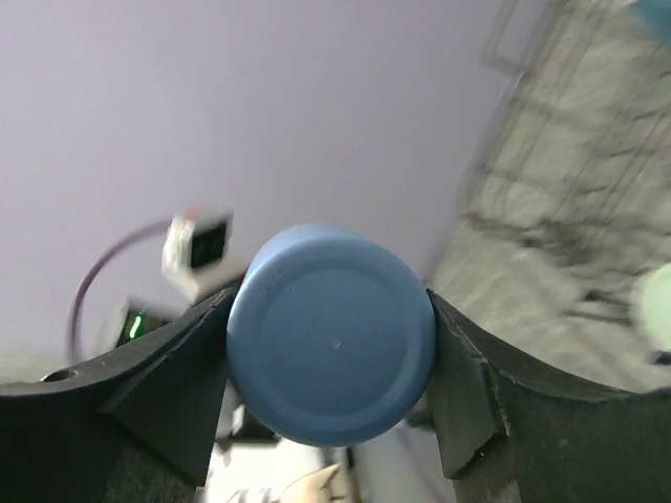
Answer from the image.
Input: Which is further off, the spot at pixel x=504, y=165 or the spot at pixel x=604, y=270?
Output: spot at pixel x=504, y=165
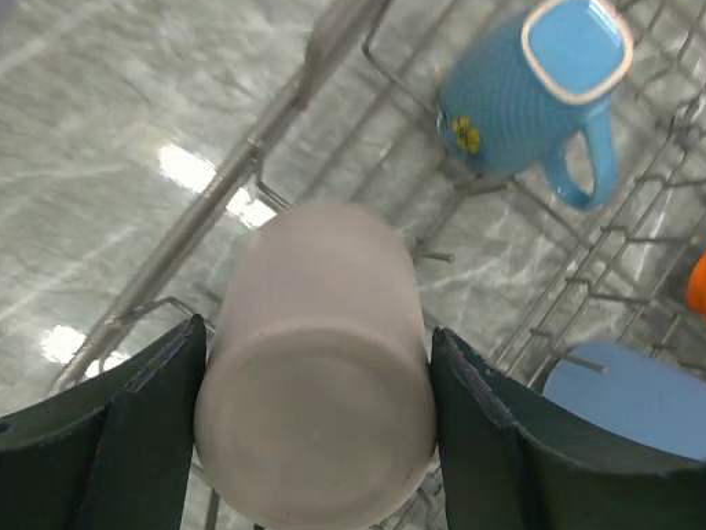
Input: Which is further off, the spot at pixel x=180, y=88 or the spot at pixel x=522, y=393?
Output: spot at pixel x=180, y=88
